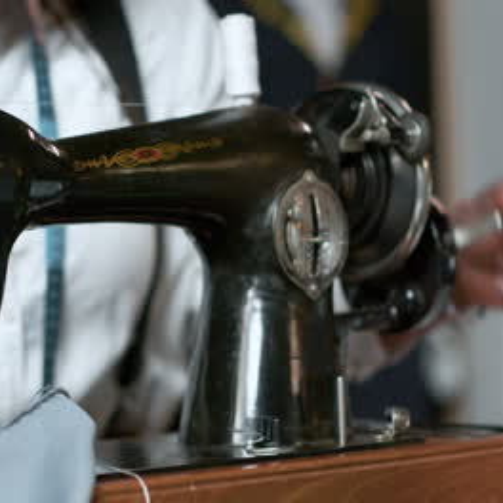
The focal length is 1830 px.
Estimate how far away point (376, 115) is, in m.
1.201
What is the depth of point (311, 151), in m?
1.171
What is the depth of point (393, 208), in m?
1.226
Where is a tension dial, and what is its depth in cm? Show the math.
Position in the image: (311, 235)
Opposite edges: (307, 172), (315, 298)
Span in pixels = √((315 − 307)² + (298 − 172)²) = 126 px
Actual span ≈ 8.0 cm
Depth = focal length × actual span / span in pixels = 1830 × 8.0 / 126 = 116.2 cm
